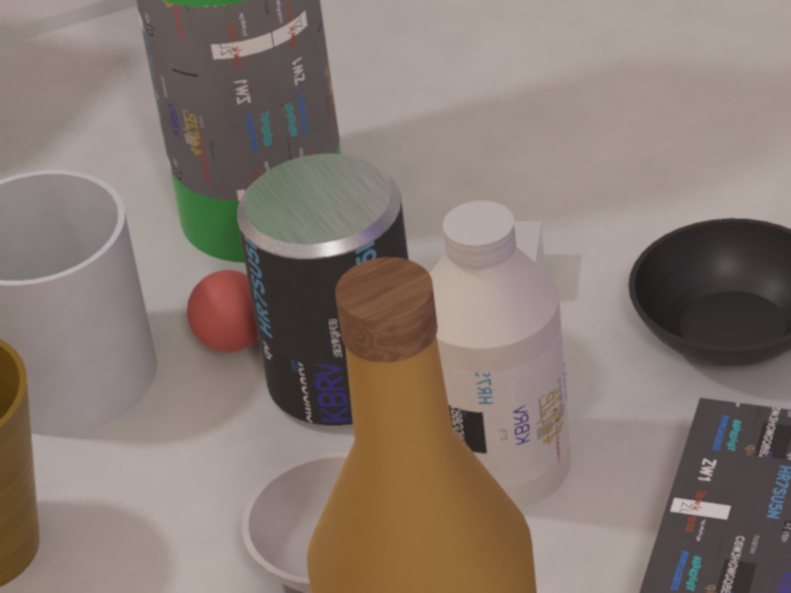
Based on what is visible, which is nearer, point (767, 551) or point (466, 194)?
point (767, 551)

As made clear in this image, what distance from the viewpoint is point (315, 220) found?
110.1 cm

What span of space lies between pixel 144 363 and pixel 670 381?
249 mm

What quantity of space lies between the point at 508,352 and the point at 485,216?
5.8 cm

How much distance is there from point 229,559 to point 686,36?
0.445m

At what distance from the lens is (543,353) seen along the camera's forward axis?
3.477 ft

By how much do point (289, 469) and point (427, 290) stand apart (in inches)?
14.11

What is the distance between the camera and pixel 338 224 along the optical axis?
3.601ft

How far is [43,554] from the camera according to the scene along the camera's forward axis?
1.115m

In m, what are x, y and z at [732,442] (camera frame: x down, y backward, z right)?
(0.061, -1.037, 0.140)

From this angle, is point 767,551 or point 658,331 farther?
point 658,331

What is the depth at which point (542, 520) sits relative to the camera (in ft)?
3.609

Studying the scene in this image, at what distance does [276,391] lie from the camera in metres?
1.161

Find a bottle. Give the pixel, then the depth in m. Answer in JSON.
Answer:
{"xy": [502, 353], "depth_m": 1.048}

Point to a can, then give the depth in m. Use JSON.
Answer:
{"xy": [305, 266], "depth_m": 1.092}

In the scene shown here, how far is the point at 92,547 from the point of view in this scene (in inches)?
43.91

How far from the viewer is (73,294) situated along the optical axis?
112.5 cm

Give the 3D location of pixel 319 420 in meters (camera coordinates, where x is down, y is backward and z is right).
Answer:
(0.057, -1.153, -0.035)
